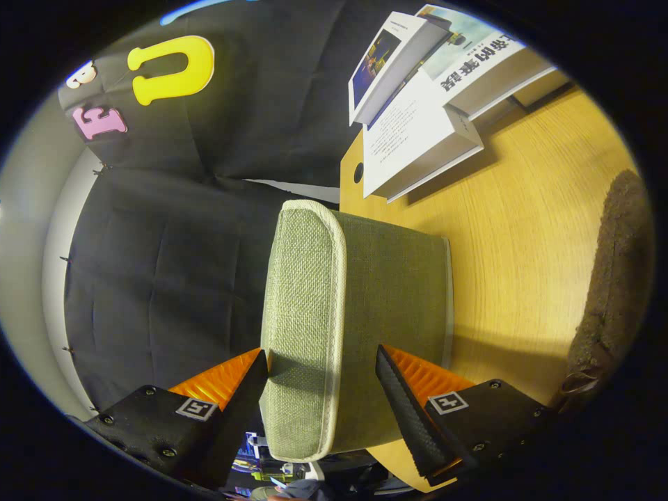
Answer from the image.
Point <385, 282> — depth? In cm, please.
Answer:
Around 17.9 cm.
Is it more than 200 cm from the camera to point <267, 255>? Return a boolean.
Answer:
False
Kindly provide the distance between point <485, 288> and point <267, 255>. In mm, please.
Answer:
approx 872 mm
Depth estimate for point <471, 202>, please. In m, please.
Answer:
0.206 m.
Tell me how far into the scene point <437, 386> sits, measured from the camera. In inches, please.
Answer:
The camera is 3.2 in from point <437, 386>.
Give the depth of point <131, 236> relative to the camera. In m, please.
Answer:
Its depth is about 0.780 m.
